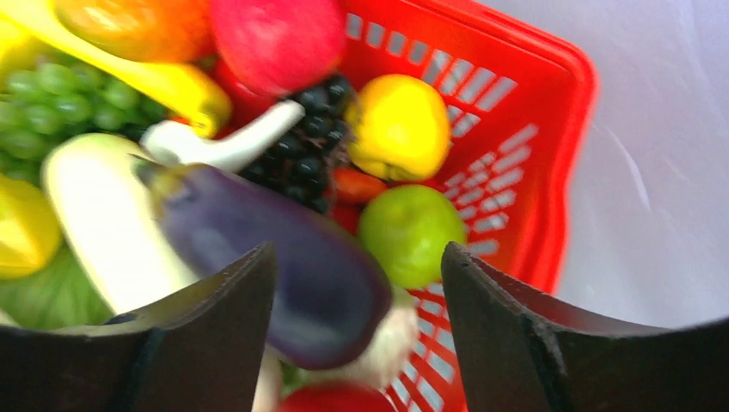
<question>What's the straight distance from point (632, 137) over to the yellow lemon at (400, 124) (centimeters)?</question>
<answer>About 18.4 centimeters</answer>
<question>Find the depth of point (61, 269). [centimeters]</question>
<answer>About 21.1 centimeters</answer>
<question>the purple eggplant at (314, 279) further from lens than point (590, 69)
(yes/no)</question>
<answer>No</answer>
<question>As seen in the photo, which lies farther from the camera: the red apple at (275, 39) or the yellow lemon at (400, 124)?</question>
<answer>The yellow lemon</answer>
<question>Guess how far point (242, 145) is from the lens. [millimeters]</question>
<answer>About 214 millimeters</answer>
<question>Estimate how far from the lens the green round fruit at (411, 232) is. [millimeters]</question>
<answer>About 236 millimeters</answer>
